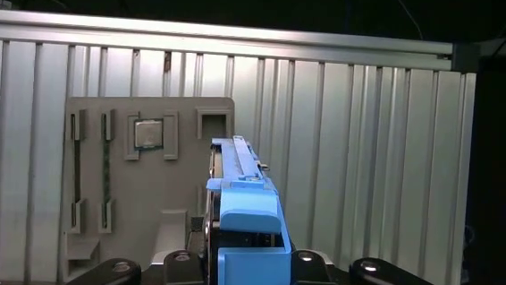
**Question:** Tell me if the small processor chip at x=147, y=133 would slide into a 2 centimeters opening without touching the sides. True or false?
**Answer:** false

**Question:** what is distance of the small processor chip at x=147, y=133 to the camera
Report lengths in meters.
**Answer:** 0.428 meters

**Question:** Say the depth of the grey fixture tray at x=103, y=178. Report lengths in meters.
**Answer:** 0.424 meters

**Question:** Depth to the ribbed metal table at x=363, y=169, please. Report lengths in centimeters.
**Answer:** 46.7 centimeters

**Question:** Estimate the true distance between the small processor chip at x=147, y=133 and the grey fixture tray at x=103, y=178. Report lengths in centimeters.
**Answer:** 7.6 centimeters

